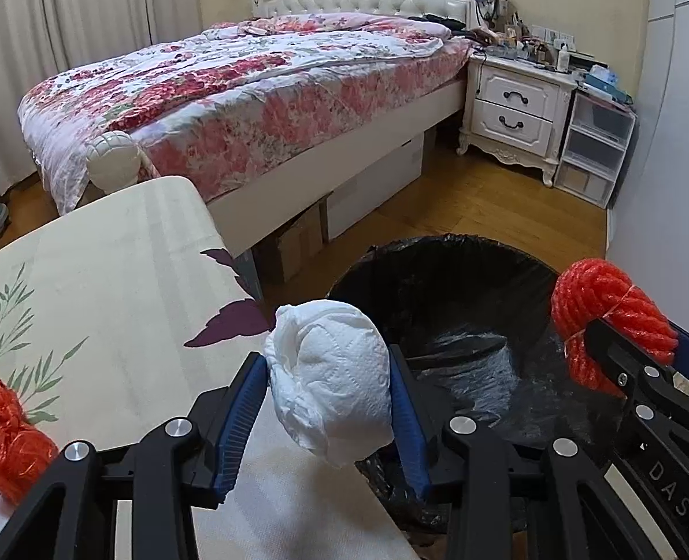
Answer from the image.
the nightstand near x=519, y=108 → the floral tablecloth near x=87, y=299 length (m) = 1.771
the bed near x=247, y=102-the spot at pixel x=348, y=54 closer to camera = bed near x=247, y=102
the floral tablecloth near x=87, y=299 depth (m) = 0.198
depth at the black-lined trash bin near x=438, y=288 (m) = 0.373
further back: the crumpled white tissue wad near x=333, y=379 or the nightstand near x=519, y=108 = nightstand
